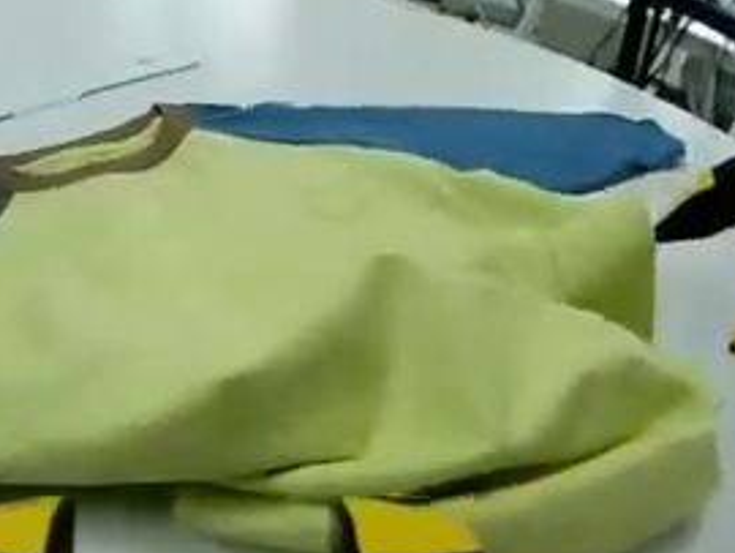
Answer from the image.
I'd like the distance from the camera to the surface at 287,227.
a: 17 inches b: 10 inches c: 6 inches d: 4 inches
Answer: b: 10 inches
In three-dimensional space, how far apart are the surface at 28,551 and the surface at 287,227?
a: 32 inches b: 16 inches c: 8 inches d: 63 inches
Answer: c: 8 inches
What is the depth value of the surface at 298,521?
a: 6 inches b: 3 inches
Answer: a: 6 inches
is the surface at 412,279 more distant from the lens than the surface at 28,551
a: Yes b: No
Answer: a: Yes
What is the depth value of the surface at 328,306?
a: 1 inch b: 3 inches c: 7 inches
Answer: c: 7 inches
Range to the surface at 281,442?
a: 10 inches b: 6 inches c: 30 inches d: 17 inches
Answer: b: 6 inches
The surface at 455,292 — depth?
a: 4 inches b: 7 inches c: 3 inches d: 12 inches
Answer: b: 7 inches
